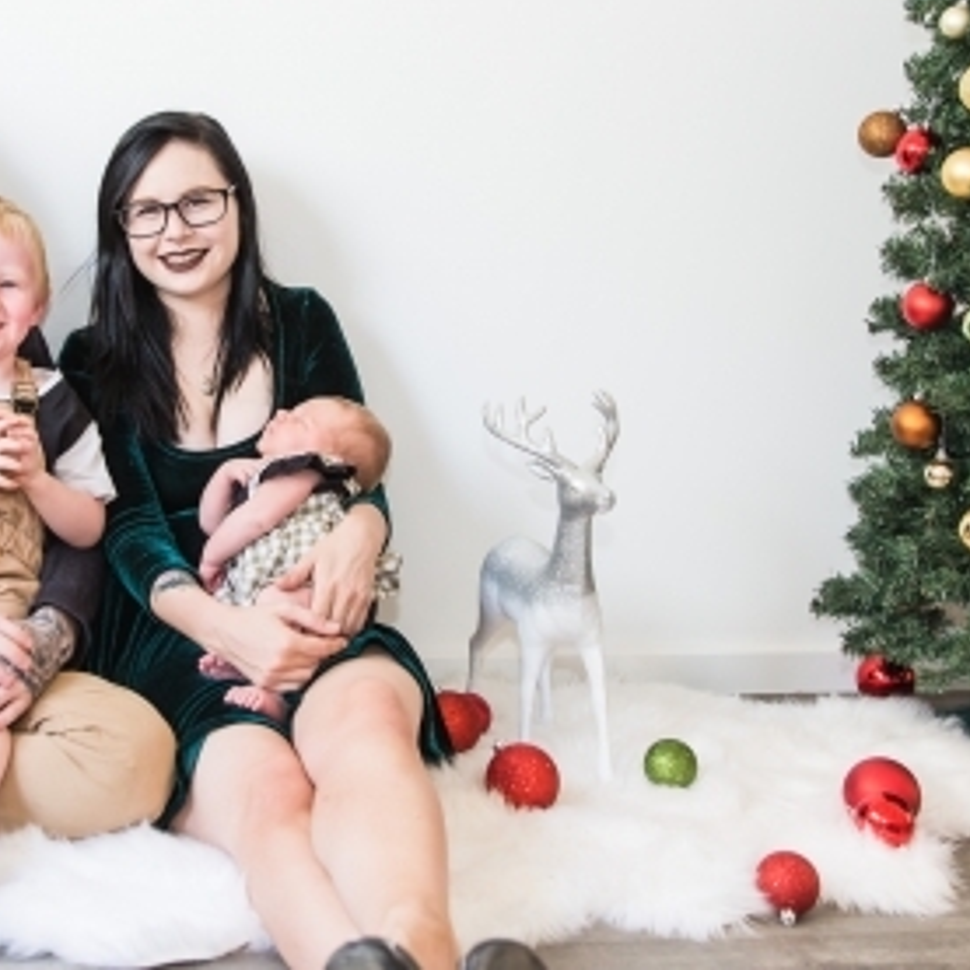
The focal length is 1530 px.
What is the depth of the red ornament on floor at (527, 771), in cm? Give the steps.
Edge pixels: (485, 776), (559, 776)
True size ≈ 10.5 cm
Size in pixels = 559 - 485 = 74 px
Distance = focal length × true size / size in pixels = 1530 × 10.5 / 74 = 217.1 cm
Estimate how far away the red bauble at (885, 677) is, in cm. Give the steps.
Edge pixels: (855, 675), (914, 675)
True size ≈ 10.3 cm
Size in pixels = 914 - 855 = 59 px
Distance = focal length × true size / size in pixels = 1530 × 10.3 / 59 = 267.1 cm
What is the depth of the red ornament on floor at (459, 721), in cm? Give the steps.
Edge pixels: (443, 689), (465, 751)
True size ≈ 10.3 cm
Size in pixels = √((465 - 443)² + (751 - 689)²) = 66 px
Distance = focal length × true size / size in pixels = 1530 × 10.3 / 66 = 238.8 cm
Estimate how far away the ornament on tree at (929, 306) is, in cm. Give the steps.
Edge pixels: (899, 306), (953, 306)
True size ≈ 8.7 cm
Size in pixels = 953 - 899 = 54 px
Distance = focal length × true size / size in pixels = 1530 × 8.7 / 54 = 246.5 cm
